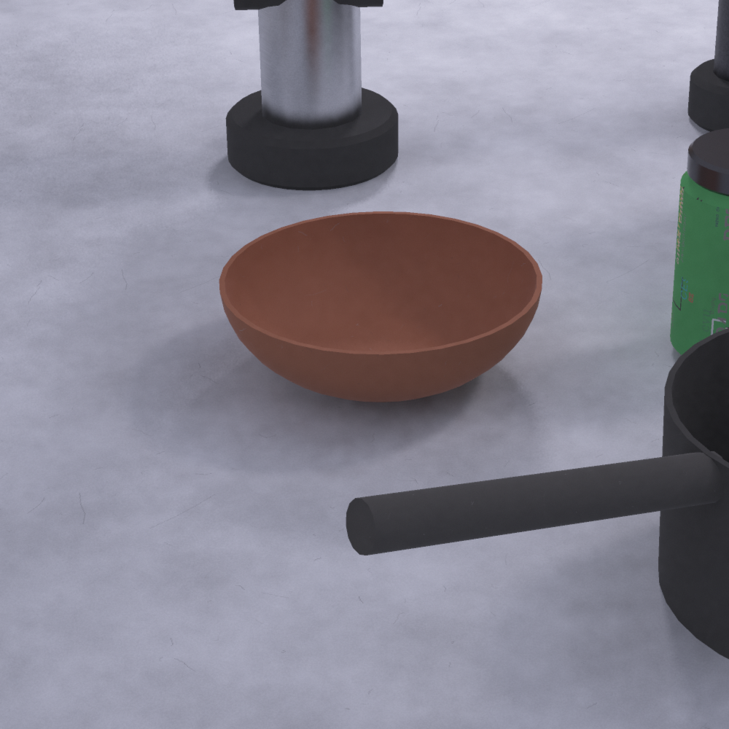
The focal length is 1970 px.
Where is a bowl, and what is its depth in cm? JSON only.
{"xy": [380, 302], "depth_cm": 113.4}
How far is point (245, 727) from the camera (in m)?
0.817
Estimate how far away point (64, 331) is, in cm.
113.1
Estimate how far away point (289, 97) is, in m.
1.295
